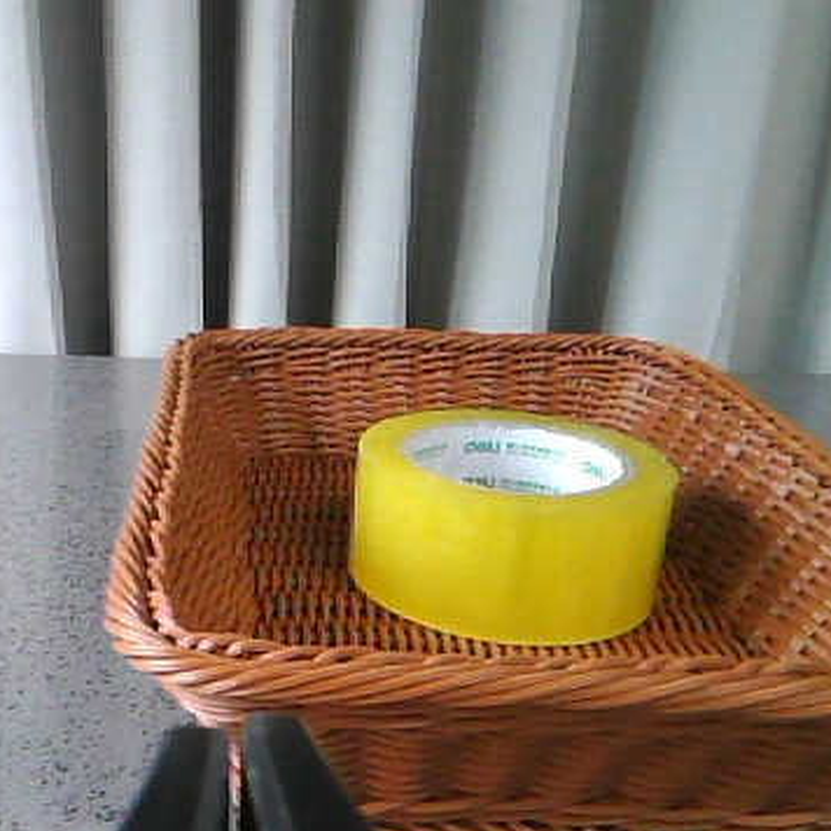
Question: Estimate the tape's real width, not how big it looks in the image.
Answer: Around 10.6 cm.

